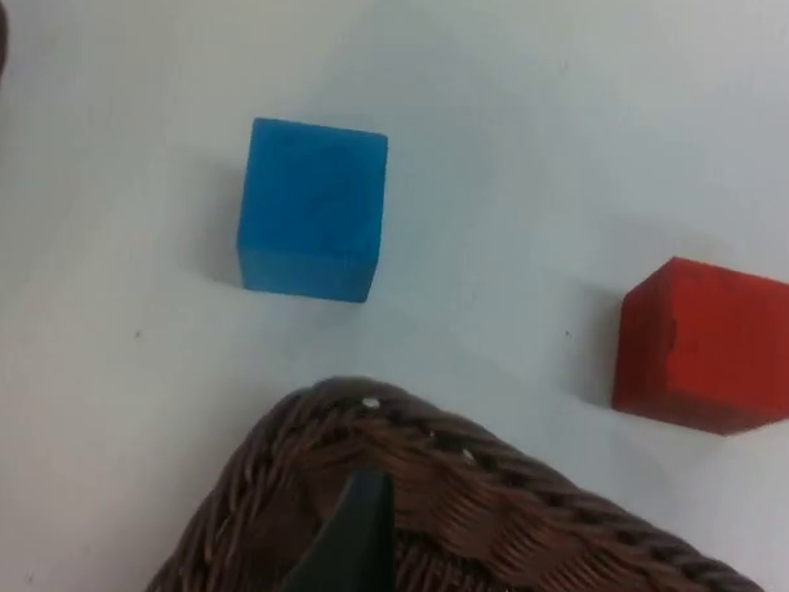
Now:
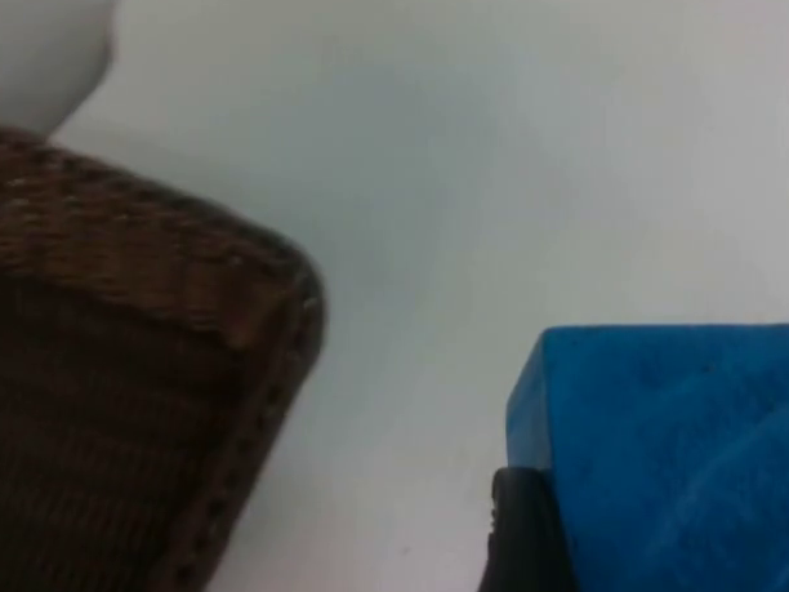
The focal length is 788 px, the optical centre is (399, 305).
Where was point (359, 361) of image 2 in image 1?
[111, 138]
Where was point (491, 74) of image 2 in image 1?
out of view
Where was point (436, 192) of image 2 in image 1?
out of view
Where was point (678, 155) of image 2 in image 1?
out of view
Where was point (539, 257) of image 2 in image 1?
[321, 27]
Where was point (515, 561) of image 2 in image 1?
on the gripper
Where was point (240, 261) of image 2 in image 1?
out of view
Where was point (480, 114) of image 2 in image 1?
out of view
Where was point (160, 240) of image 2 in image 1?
out of view
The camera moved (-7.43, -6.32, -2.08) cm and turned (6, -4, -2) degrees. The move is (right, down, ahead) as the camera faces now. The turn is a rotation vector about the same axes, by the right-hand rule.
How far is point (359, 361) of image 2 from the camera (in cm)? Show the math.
In image 1: (111, 138)
Lens distortion: small
Without the rotation = (111, 138) rotated by (-6, 4, 2) degrees = (180, 217)
Disparity in x = 180 − 359 = -179 px
Pixels from centre = 180 − 399 = -219 px
Depth = (focal length × move right − pixels from centre × move ahead) / disparity = (788 × (-7.43) − (-219) × (-2.08)) / (-179) = (-5854.84 − 455.52) / (-179) = -6310.36 / (-179) = 35.3 cm
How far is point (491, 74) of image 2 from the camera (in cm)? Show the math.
In image 1: out of view, so can't triangulate
Depth ≈ 42.5 cm
